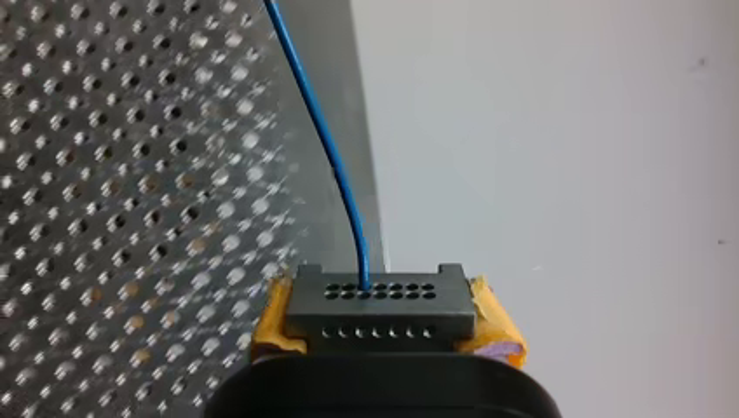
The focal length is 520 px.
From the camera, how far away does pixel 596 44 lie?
1.165ft

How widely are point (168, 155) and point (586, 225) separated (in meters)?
0.27

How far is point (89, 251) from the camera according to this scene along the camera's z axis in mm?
297

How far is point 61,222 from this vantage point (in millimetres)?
293

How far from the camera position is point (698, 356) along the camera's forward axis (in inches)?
14.89

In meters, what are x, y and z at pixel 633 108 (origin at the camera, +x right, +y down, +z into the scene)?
(0.180, -0.079, 0.362)

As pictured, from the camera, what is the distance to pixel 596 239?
1.180 feet

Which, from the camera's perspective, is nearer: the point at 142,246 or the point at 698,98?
the point at 142,246

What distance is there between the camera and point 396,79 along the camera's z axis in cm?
32.9

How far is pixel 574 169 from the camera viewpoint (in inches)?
13.96

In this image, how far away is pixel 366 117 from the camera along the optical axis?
0.33 meters

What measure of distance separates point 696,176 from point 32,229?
42.7 centimetres

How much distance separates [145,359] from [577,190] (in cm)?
29.3

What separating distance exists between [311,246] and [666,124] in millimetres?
261

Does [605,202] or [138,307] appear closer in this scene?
[138,307]

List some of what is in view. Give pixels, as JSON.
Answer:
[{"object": "connector", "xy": [379, 309]}]

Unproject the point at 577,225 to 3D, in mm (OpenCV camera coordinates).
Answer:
(140, 1, 357)

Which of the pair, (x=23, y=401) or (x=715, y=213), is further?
(x=715, y=213)
